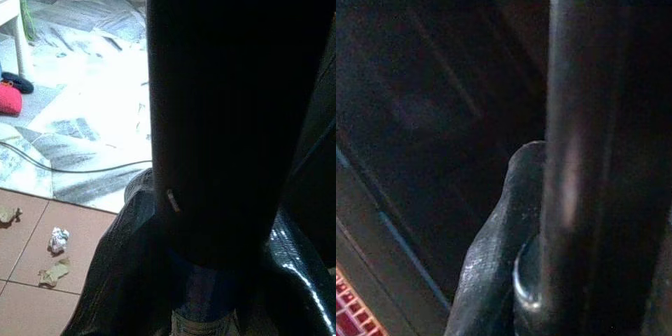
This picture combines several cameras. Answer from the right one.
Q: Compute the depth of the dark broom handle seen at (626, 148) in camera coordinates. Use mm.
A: 48 millimeters
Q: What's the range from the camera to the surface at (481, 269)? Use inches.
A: 2.5 inches
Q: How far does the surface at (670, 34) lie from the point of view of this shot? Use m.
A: 0.043 meters
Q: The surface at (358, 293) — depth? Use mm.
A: 620 millimeters
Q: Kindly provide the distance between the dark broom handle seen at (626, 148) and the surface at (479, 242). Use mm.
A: 35 millimeters
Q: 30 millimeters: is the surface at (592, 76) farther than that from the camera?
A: yep
